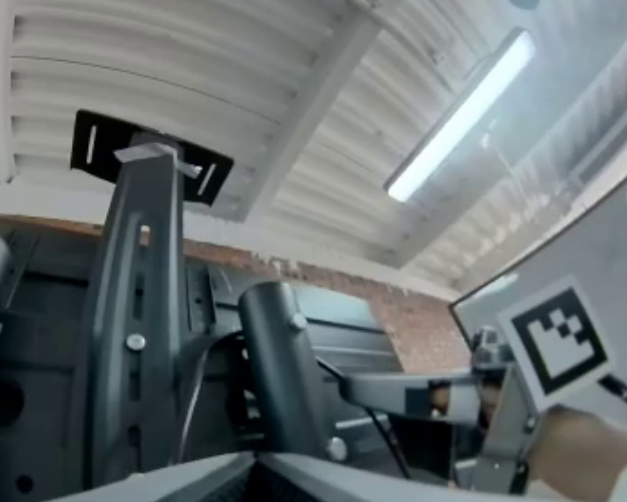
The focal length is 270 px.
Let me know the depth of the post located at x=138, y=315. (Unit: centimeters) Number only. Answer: 15.1
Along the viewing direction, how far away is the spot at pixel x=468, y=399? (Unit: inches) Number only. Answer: 6.0
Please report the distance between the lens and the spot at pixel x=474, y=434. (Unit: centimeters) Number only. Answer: 16.3
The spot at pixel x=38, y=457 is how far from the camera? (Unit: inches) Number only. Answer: 2.3
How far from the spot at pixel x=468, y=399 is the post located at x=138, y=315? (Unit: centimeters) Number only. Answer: 22.4
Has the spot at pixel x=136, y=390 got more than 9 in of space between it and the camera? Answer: no
